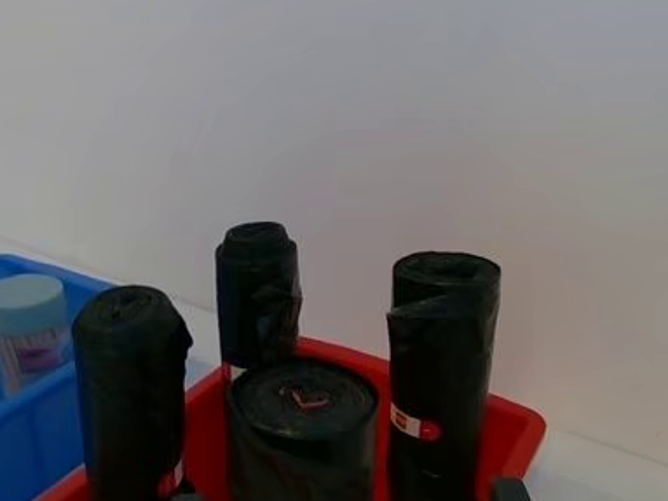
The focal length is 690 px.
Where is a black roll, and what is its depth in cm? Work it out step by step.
Position in the image: (131, 339)
Endpoints: (82, 435), (182, 425)
Size in the image = √((182 - 82)² + (435 - 425)²) = 100 px
True size ≈ 3.8 cm
Depth = focal length × true size / size in the image = 690 × 3.8 / 100 = 26.2 cm
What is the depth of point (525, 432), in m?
0.351
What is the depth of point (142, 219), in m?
0.607
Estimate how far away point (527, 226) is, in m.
0.428
